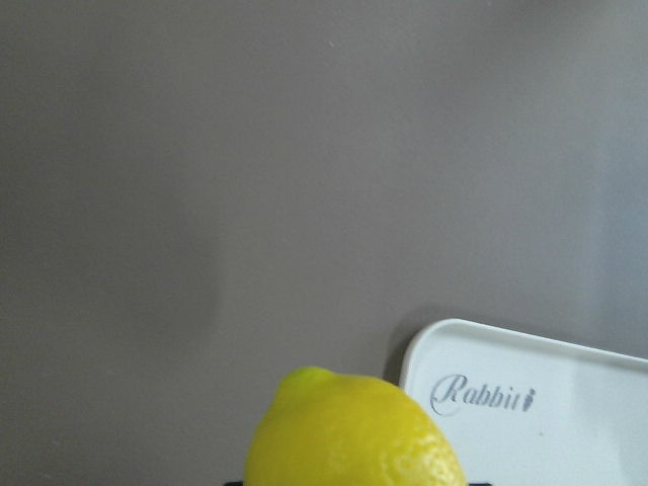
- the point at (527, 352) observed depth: 0.34 metres.
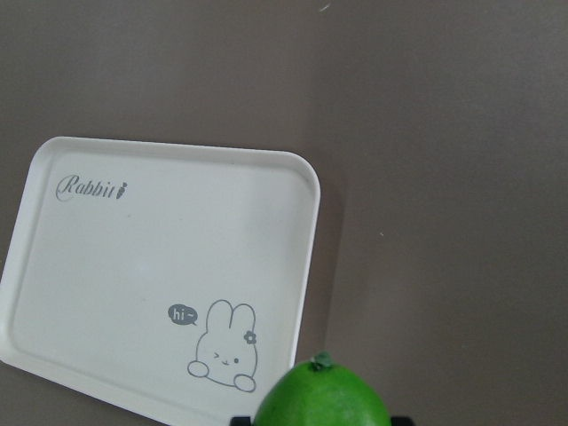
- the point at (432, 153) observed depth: 0.29 metres.
